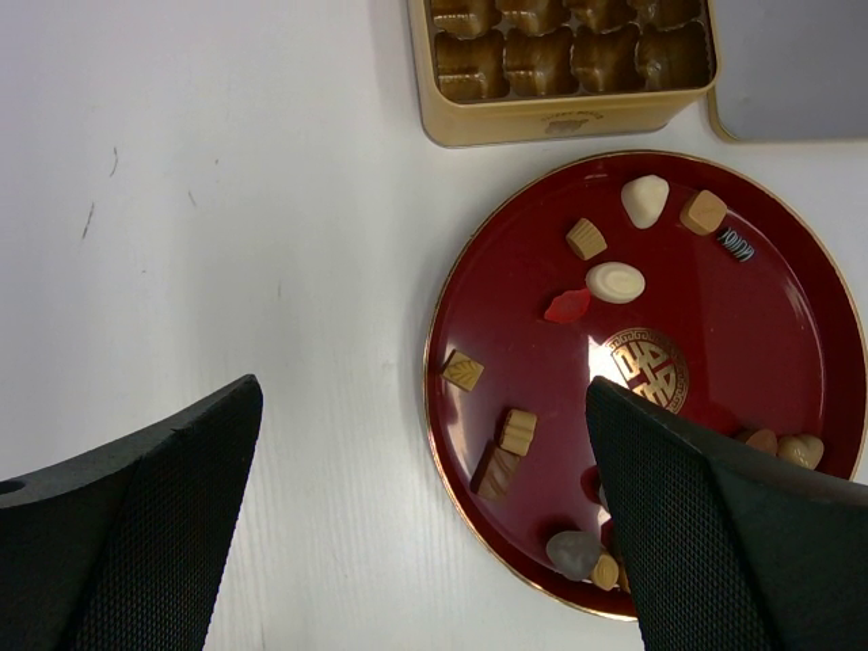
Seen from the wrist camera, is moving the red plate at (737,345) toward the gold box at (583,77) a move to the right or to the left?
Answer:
Left
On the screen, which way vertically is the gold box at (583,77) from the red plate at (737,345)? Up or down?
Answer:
Up
